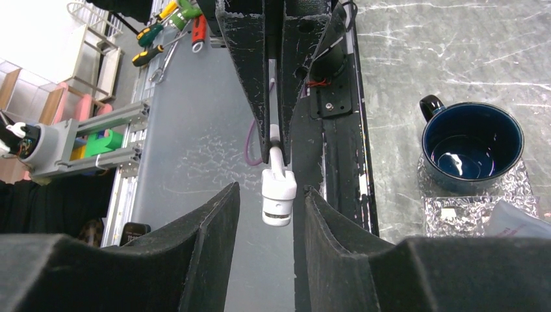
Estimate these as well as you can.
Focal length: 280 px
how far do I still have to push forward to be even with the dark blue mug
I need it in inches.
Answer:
6.5 in
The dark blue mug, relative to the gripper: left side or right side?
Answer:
right
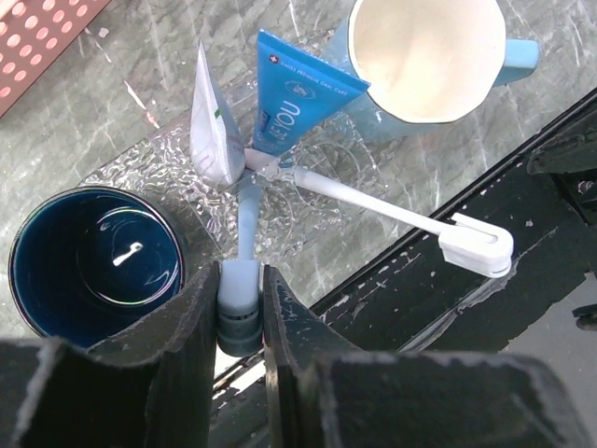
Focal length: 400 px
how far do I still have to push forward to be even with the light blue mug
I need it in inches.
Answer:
6.6 in
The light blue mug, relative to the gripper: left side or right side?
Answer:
right
